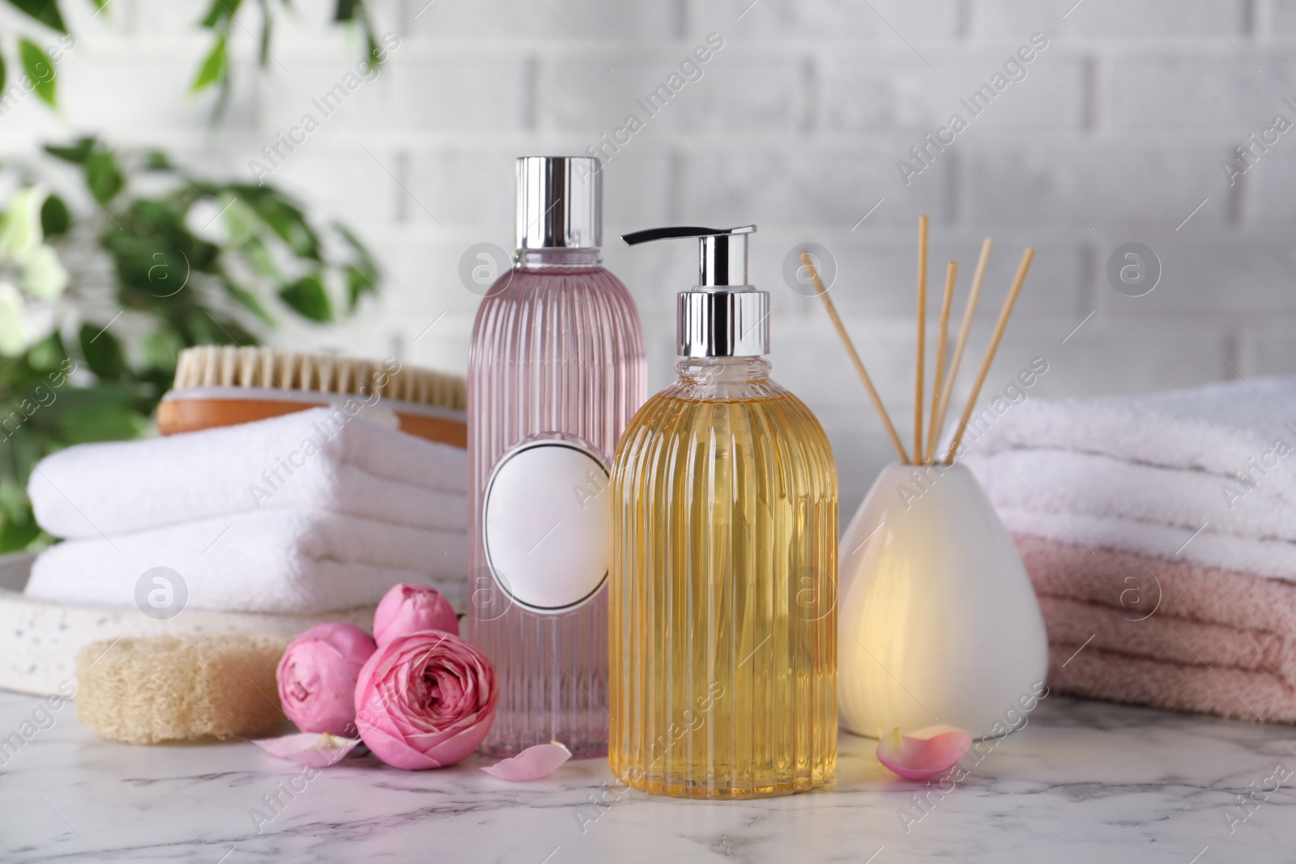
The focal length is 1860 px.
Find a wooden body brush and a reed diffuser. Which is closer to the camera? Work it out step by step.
Wooden body brush: at (308, 388), depth ≈ 76.5 cm
Reed diffuser: at (933, 555), depth ≈ 66.8 cm
Depths: 66.8 < 76.5
Closer: reed diffuser
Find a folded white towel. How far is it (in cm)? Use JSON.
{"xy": [256, 563], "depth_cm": 70.3}
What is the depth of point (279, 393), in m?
0.76
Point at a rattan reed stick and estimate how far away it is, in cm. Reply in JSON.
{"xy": [919, 346], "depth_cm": 68.5}
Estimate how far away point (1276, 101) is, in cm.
96.5
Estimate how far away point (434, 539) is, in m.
0.76
